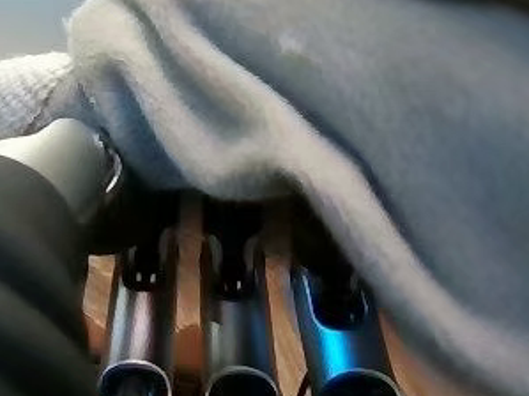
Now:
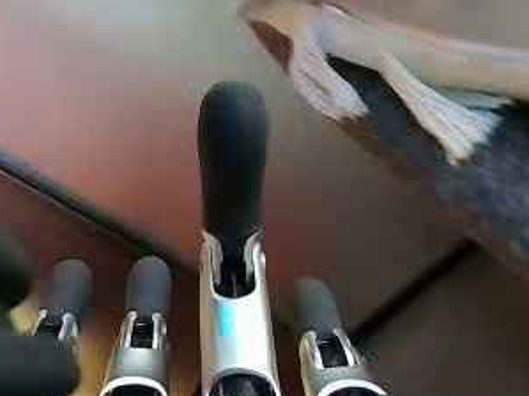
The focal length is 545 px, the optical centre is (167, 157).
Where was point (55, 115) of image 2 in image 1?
hidden
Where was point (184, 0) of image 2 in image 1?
hidden
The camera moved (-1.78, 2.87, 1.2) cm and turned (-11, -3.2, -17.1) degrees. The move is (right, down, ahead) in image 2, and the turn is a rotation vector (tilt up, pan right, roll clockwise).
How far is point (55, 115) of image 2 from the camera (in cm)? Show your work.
Same point in image 1: hidden, so can't triangulate
Depth by eye: about 82.5 cm
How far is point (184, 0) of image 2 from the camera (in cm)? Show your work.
Same point in image 1: hidden, so can't triangulate
Depth by eye: about 73.4 cm
